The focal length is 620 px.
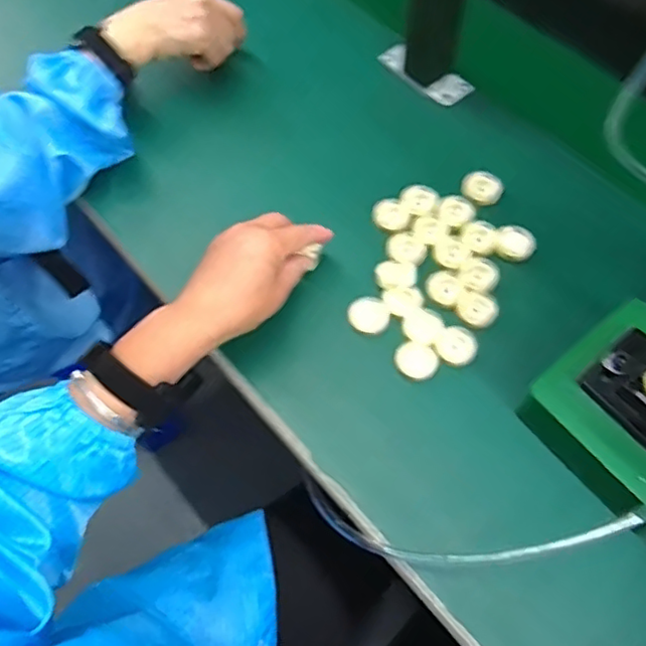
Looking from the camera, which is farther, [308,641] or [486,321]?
[308,641]

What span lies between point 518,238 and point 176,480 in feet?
2.84

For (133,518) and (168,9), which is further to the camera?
(133,518)

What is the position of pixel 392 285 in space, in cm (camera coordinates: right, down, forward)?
(6.0, -3.2, 52.4)

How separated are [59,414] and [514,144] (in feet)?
1.71

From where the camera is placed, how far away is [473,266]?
1.754 feet

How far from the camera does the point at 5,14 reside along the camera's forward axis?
736mm

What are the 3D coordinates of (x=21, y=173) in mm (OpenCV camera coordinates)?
(-258, -128, 534)

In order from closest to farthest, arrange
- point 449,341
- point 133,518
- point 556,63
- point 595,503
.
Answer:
point 595,503 < point 449,341 < point 556,63 < point 133,518

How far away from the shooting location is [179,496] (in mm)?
1168

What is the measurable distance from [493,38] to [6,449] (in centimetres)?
58.1

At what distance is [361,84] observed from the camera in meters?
0.67

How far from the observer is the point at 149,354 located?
0.44m

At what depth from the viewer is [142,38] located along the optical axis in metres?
0.57

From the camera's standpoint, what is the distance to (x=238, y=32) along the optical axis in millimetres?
633

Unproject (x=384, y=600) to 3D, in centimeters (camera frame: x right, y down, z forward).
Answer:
(6.9, 31.0, 69.3)

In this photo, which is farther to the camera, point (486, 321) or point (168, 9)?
point (168, 9)

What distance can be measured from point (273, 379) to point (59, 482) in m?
0.20

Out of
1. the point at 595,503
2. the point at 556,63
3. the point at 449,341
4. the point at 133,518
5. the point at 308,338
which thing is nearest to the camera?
the point at 595,503

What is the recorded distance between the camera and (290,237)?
48.1 cm

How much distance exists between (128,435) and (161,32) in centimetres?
37.6

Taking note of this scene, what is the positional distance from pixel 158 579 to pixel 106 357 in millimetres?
275

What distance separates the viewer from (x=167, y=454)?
120.1cm
